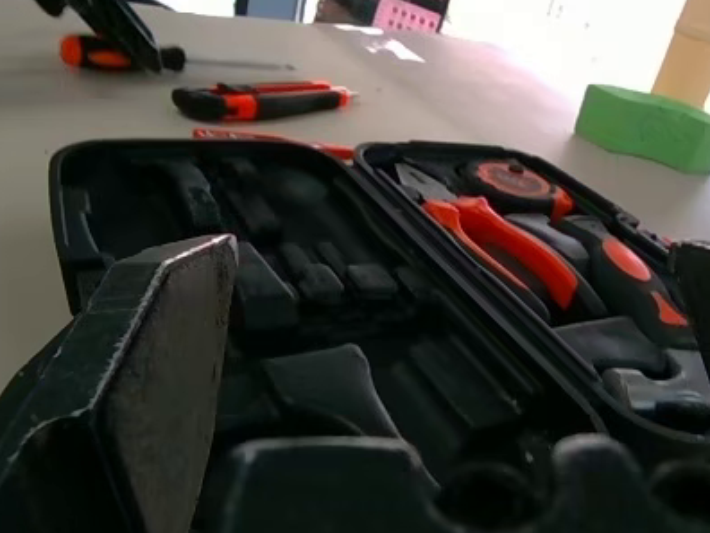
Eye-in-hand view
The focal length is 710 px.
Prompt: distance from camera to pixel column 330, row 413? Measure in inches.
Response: Approximately 8 inches

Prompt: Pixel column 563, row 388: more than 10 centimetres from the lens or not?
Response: Yes

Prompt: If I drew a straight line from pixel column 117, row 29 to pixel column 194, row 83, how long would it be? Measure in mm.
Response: Approximately 62 millimetres

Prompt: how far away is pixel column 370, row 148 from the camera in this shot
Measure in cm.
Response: Approximately 38 centimetres

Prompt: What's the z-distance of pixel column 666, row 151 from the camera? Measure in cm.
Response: Approximately 60 centimetres

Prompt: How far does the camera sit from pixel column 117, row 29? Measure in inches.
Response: Approximately 19 inches

